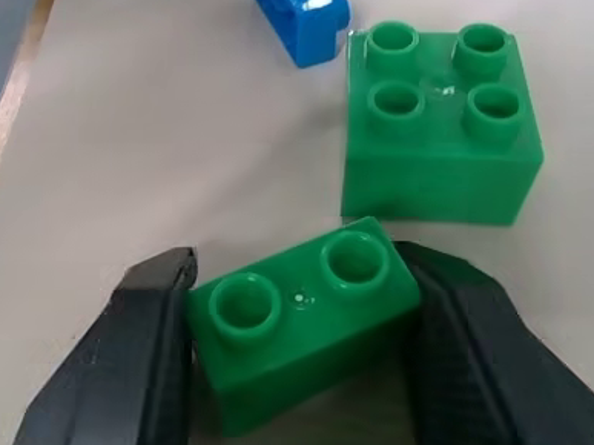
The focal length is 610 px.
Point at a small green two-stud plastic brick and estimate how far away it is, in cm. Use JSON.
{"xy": [301, 316], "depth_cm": 8.0}
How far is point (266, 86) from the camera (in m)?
0.138
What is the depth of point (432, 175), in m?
0.101
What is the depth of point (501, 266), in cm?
10.5
